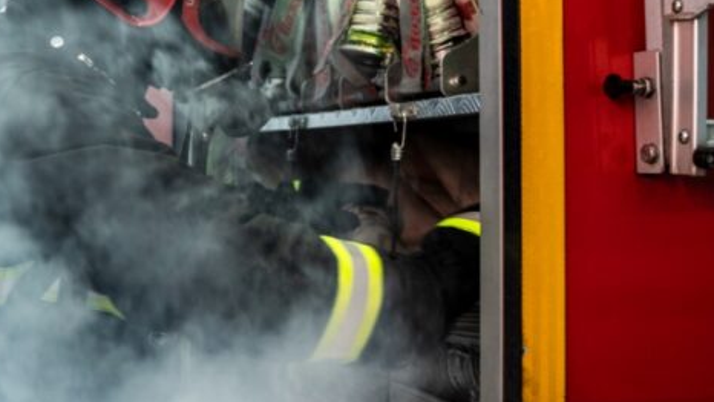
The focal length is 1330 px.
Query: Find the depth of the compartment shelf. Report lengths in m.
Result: 1.84 metres
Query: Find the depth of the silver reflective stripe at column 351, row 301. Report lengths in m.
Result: 1.43 metres
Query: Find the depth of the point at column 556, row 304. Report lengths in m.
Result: 1.24 metres
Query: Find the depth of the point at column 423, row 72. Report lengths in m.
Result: 1.88 metres
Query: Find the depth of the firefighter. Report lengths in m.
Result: 1.45 metres
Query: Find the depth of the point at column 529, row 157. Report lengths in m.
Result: 1.24 metres
